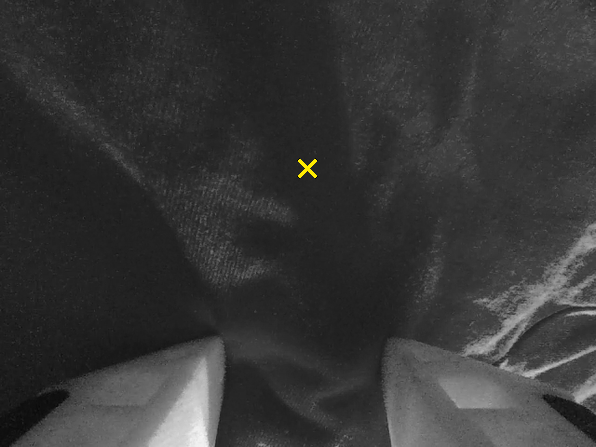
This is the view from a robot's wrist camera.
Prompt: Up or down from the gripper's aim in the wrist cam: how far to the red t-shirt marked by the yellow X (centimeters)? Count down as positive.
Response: -4.9

